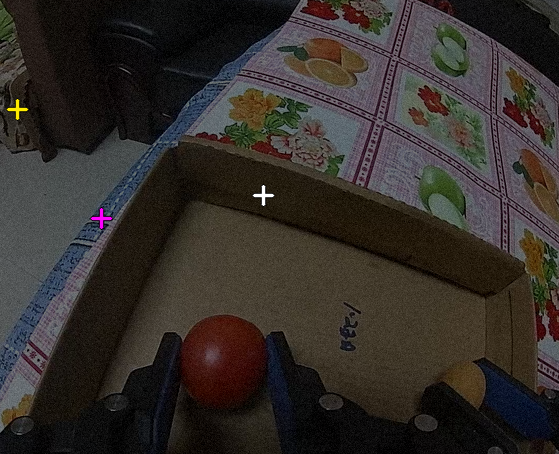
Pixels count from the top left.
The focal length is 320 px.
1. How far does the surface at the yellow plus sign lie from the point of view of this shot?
37 inches.
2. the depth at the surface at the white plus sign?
6 inches.
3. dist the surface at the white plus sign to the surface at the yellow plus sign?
55 inches.
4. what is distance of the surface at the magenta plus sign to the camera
6 inches.
